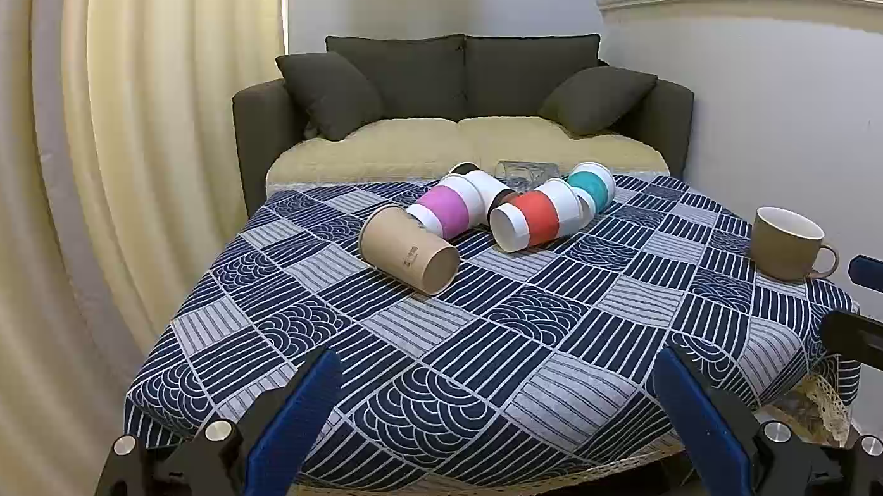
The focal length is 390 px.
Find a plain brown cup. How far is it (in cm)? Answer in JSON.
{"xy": [408, 258], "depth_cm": 35.3}
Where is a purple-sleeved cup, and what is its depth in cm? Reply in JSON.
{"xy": [443, 212], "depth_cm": 43.2}
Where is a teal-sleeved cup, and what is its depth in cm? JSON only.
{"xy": [592, 188], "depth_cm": 50.5}
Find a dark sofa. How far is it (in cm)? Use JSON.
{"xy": [464, 97], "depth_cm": 140.8}
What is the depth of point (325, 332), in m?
0.307
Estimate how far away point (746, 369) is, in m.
0.294
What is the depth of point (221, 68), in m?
0.955
